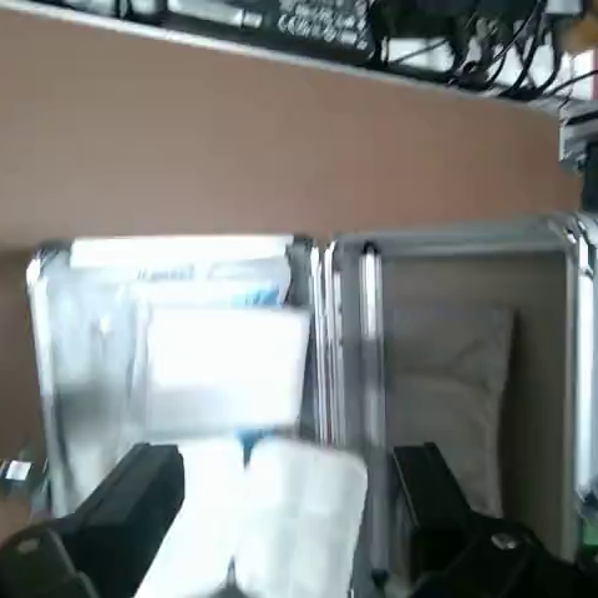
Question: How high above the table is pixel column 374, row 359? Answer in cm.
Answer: 12.9 centimetres.

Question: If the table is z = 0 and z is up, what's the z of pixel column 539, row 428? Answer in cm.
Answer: 24.8 centimetres.

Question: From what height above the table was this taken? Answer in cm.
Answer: 38.4 centimetres.

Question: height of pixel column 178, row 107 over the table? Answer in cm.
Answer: 0.0 centimetres.

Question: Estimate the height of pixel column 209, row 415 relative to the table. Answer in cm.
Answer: 9.4 centimetres.

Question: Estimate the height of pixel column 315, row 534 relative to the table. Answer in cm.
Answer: 13.0 centimetres.

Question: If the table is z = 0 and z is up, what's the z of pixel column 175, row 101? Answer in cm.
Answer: 0.0 centimetres.

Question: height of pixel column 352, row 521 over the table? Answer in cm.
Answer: 14.7 centimetres.

